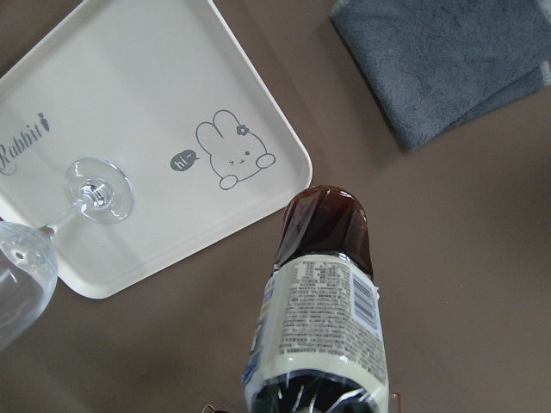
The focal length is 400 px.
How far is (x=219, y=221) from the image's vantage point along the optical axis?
38.4 centimetres

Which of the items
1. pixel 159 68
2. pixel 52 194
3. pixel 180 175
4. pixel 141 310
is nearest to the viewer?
pixel 159 68

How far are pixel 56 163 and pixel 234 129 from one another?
181 mm

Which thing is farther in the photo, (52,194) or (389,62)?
(52,194)

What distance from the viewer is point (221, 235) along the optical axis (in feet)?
1.26

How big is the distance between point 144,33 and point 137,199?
15.2cm

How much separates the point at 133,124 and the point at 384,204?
0.23 m

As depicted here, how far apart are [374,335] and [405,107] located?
0.22m

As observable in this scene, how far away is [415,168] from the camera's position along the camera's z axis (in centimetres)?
33.4

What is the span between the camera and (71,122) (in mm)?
358

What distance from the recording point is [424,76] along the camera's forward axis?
0.956ft

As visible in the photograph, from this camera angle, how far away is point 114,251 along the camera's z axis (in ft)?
1.37

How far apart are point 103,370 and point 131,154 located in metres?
0.31

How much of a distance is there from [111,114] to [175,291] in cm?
19.7

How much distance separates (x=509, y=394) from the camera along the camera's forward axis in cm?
43.5

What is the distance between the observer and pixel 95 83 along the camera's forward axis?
338 millimetres

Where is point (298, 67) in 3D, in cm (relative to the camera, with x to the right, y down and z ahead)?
(1.7, -10.8, 31.1)

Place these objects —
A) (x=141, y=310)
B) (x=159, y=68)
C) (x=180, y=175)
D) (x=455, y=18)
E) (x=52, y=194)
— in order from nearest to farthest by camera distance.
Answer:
(x=455, y=18), (x=159, y=68), (x=180, y=175), (x=52, y=194), (x=141, y=310)

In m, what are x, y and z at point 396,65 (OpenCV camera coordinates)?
(0.087, -0.102, 0.290)

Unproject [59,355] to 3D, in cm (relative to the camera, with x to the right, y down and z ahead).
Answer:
(-28.0, 19.5, 51.3)

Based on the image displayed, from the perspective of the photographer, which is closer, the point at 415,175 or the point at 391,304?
the point at 415,175

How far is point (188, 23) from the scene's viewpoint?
30.6 centimetres

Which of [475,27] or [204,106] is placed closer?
[475,27]
